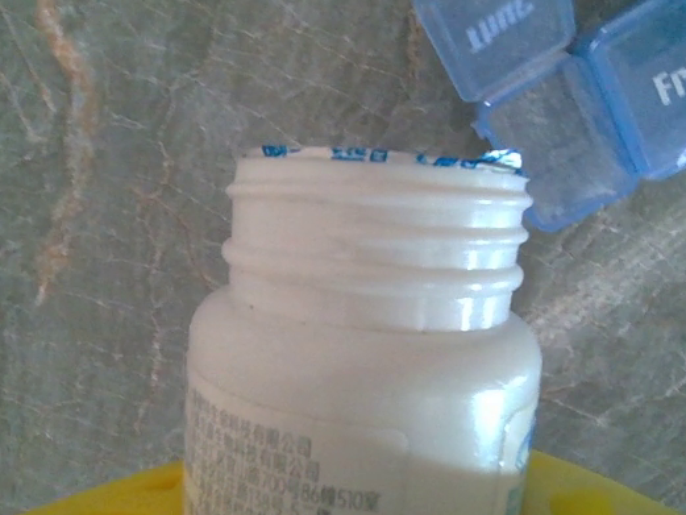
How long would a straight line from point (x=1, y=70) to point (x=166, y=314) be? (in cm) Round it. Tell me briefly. Straight-line distance, point (x=1, y=70) to point (x=166, y=314): 10 centimeters.
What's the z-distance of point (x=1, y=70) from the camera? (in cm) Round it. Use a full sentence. From the viewpoint of this photo, point (x=1, y=70) is 16 centimeters away.
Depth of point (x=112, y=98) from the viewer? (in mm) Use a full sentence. The estimated depth of point (x=112, y=98) from the camera is 163 millimeters.
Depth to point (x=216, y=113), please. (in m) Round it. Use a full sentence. The distance between the lens and point (x=216, y=113) is 0.16 meters.
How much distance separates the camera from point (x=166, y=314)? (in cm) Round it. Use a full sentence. From where the picture was taken, point (x=166, y=314) is about 19 centimeters away.
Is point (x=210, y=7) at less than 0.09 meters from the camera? no
